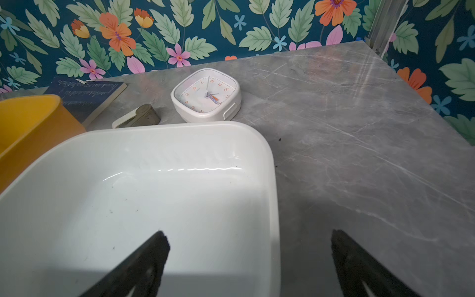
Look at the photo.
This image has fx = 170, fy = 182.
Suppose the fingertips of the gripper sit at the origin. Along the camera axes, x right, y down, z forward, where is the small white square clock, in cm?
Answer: (-5.7, -12.2, 15.6)
